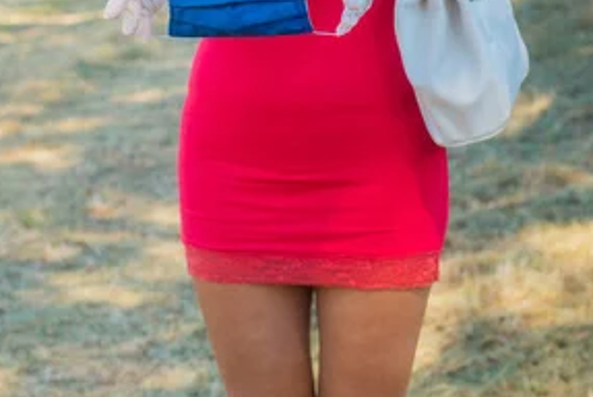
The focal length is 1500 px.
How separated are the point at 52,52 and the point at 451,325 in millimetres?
7408

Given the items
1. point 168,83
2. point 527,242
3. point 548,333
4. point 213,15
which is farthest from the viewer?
point 168,83

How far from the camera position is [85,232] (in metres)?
7.14

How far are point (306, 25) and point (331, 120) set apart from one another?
0.26 meters

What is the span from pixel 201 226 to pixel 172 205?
4.82 metres

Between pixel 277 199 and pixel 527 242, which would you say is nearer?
pixel 277 199

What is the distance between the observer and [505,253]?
628cm

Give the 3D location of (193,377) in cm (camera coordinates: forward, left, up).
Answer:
(529, 36, -63)

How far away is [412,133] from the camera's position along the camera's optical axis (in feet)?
8.84

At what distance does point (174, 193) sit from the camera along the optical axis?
778 centimetres

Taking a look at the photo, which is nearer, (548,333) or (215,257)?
(215,257)

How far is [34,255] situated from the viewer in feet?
22.4

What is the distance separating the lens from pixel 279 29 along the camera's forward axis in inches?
95.5

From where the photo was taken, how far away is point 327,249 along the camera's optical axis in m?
2.70

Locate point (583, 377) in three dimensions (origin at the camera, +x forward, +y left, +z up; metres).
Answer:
(4.98, -0.93, -0.58)

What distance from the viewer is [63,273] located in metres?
6.56

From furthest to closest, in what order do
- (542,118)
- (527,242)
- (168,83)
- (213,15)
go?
(168,83) → (542,118) → (527,242) → (213,15)

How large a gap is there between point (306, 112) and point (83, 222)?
190 inches

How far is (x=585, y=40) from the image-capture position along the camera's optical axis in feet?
32.1

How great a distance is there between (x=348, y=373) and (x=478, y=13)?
695 millimetres

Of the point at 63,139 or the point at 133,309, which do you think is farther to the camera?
the point at 63,139

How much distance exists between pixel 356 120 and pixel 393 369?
18.6 inches

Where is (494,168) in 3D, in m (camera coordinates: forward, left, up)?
(7.58, -0.99, 0.15)
